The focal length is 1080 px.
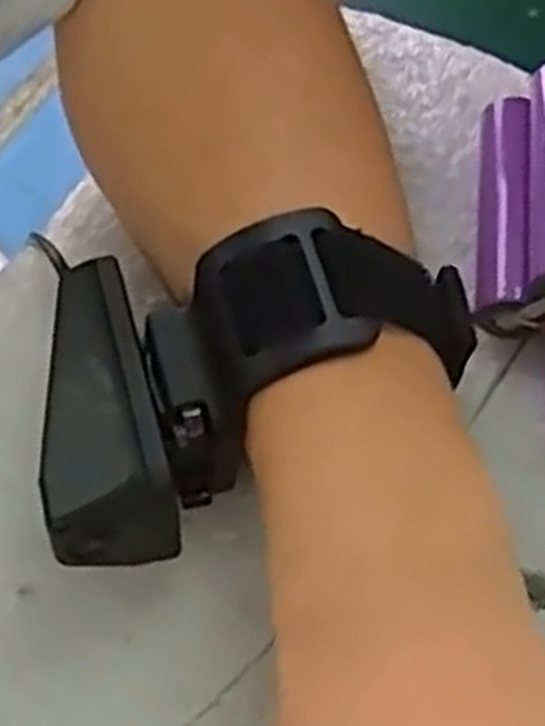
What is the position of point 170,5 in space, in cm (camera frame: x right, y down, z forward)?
(-2.5, -8.9, 26.9)

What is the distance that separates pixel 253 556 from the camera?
10.17 inches

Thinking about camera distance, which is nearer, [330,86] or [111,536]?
[111,536]

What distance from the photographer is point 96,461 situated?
23.0 centimetres

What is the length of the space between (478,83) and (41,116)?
108.8 centimetres

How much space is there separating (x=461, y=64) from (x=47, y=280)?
13.7cm

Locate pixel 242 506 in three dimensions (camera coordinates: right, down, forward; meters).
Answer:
(-0.007, 0.035, 0.261)

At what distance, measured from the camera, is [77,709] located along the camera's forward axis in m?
0.246

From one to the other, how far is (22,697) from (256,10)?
0.174 meters

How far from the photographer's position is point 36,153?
1.338m

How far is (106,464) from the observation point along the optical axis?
228 millimetres

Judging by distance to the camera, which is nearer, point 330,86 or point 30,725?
point 30,725

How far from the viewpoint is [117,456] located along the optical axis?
0.747 feet

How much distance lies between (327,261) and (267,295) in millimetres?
14

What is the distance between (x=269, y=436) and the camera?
214 millimetres

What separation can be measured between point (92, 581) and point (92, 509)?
0.133ft

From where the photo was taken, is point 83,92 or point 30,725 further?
point 83,92

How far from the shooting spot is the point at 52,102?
4.302 feet

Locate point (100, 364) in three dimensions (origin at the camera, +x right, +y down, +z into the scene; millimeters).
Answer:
(-39, 0, 245)

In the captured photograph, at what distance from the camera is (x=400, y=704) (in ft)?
0.592

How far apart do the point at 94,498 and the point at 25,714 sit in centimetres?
5.8
